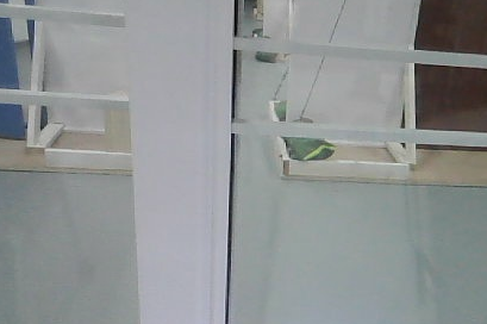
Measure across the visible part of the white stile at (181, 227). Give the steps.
Real size ≈ 7.9 cm
Edges: (135, 227), (228, 227)
Size in the image = 228 − 135 = 93 px
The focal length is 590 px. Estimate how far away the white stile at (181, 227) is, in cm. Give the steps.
Distance from the camera = focal length × real size ÷ size in the image = 590 × 7.9 ÷ 93 = 50.1 cm
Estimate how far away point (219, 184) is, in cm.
49.4
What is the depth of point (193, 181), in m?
0.49
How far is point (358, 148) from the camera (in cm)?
51.9
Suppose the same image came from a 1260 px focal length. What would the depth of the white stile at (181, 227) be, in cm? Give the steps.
Distance from the camera = focal length × real size ÷ size in the image = 1260 × 7.9 ÷ 93 = 107.0 cm
